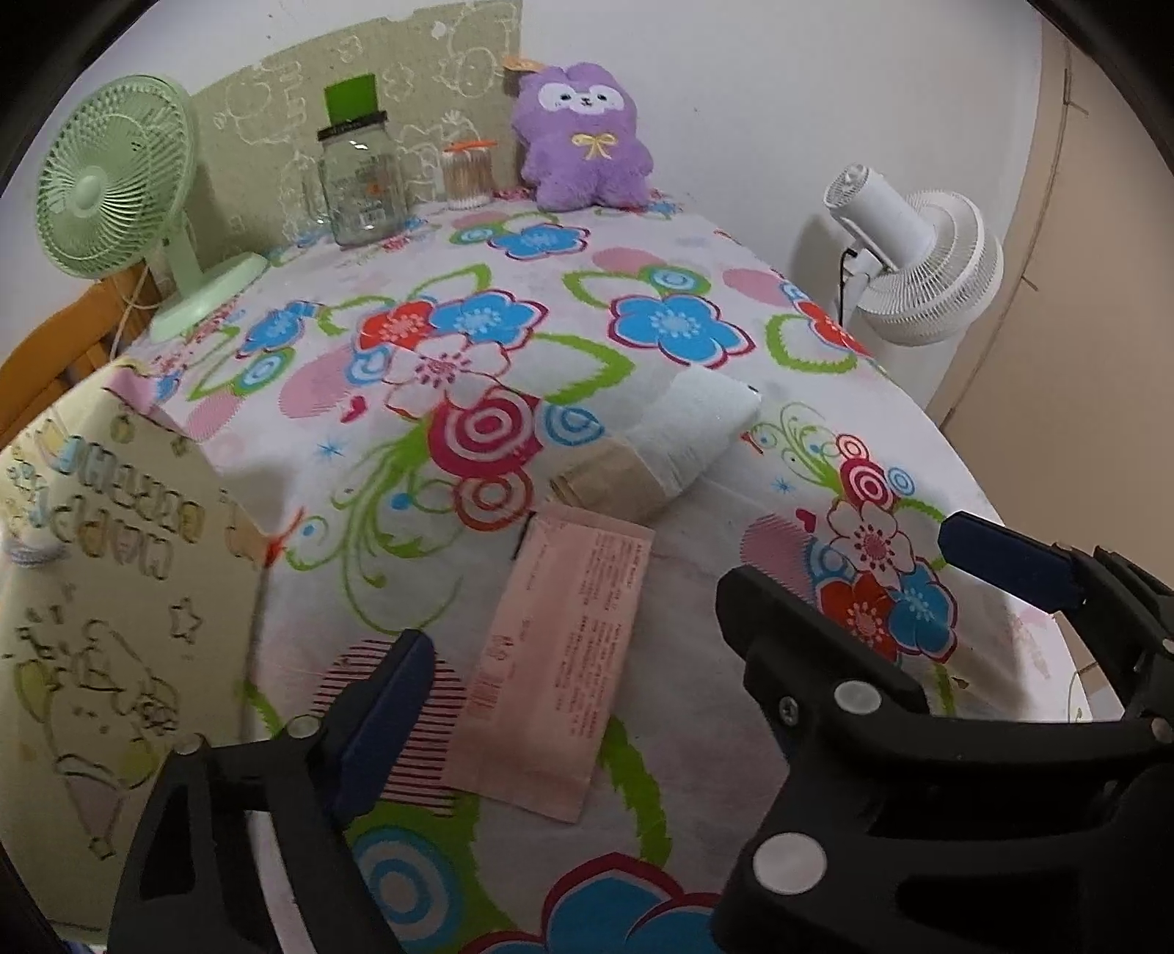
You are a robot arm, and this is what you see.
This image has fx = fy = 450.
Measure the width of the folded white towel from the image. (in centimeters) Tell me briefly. About 3.1 centimetres, judging by the image.
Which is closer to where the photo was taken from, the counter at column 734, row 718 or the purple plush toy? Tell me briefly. The closer one is the counter.
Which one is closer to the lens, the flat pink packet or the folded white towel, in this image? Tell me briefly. Closer: the flat pink packet
